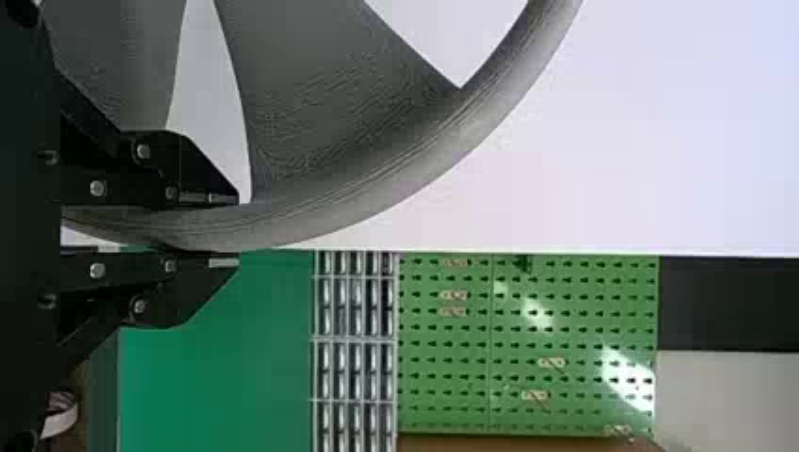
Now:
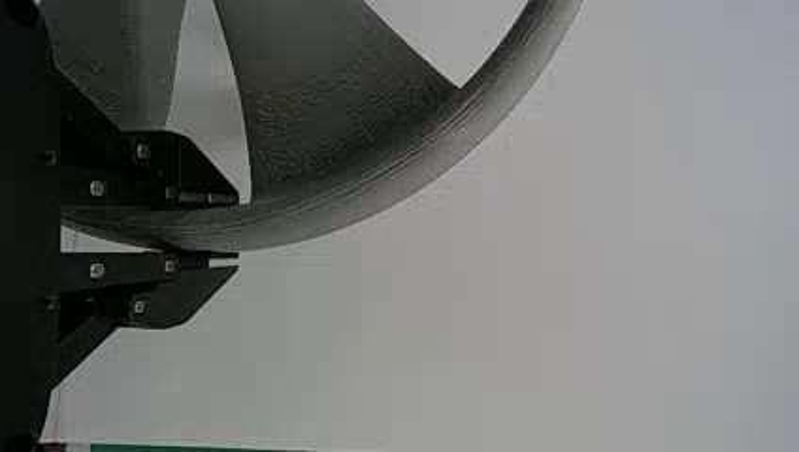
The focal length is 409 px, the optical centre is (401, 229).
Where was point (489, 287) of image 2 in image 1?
hidden
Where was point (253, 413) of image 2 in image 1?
hidden
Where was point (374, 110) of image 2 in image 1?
moved
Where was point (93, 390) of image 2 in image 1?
hidden
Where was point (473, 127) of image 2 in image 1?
moved
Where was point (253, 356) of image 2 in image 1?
hidden
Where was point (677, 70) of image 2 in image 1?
out of view
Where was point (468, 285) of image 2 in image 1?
hidden
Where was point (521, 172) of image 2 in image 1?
out of view
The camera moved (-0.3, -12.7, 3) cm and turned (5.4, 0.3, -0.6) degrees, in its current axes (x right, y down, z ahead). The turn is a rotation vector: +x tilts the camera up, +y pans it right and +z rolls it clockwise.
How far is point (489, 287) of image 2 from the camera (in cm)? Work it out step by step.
In image 1: hidden, so can't triangulate
Depth ≈ 32.6 cm
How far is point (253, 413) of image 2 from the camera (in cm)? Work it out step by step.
In image 1: hidden, so can't triangulate
Depth ≈ 32.3 cm
